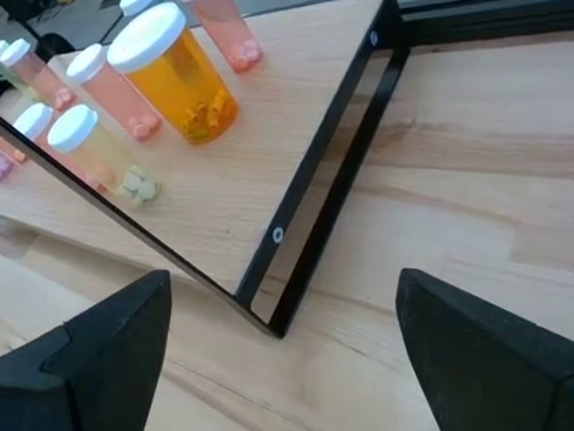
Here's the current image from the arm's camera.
In the camera view, is neither 'the gripper is left of the pink medicine bottle seen at (x=91, y=73)' nor 'the pink medicine bottle seen at (x=91, y=73) is right of the gripper' false?

no

Which vertical edge of the frame is the closest one to the pink medicine bottle seen at (x=91, y=73), left or right?

left

